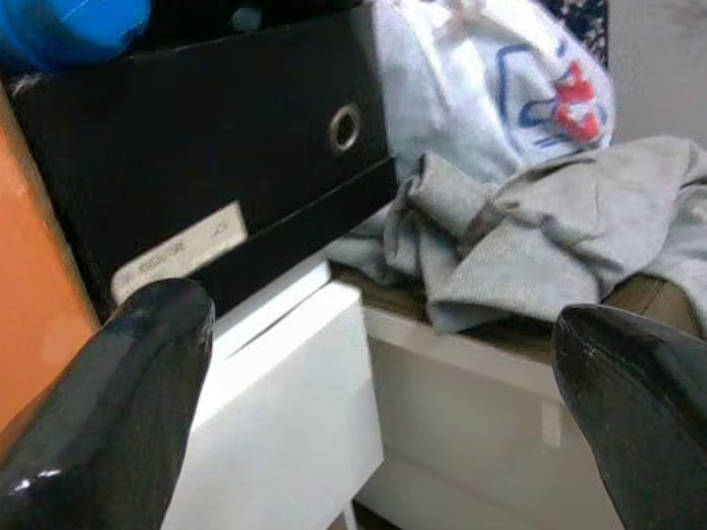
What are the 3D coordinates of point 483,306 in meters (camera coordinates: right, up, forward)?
(0.069, -0.023, 0.287)

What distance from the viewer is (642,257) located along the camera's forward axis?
0.32 metres

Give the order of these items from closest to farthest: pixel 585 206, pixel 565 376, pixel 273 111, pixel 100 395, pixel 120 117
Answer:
pixel 100 395 → pixel 565 376 → pixel 120 117 → pixel 273 111 → pixel 585 206

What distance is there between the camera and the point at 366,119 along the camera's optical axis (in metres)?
0.32

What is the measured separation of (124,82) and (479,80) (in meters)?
0.28

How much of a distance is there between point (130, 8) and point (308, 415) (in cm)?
23.0

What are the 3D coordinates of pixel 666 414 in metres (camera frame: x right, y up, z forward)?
(0.040, -0.019, 0.068)

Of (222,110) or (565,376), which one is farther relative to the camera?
(222,110)

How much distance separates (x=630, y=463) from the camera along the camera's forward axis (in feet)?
0.25

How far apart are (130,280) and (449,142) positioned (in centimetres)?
24.7

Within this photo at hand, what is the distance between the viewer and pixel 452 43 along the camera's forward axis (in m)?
0.41

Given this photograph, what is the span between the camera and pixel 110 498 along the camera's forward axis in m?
0.06

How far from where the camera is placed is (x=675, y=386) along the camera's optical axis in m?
0.07

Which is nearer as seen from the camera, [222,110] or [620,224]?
[222,110]

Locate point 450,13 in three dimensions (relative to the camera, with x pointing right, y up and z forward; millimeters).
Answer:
(74, 190, 414)

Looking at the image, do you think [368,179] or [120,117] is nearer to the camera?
[120,117]

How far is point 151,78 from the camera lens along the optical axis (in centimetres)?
21.3

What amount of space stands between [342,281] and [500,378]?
12.7cm

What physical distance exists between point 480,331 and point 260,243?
5.17 inches

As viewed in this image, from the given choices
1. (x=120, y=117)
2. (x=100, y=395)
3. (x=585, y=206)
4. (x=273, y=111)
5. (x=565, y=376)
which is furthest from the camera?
(x=585, y=206)

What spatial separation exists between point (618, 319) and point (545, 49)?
1.279 ft

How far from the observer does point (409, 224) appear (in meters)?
0.35

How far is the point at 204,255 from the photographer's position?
0.25 metres
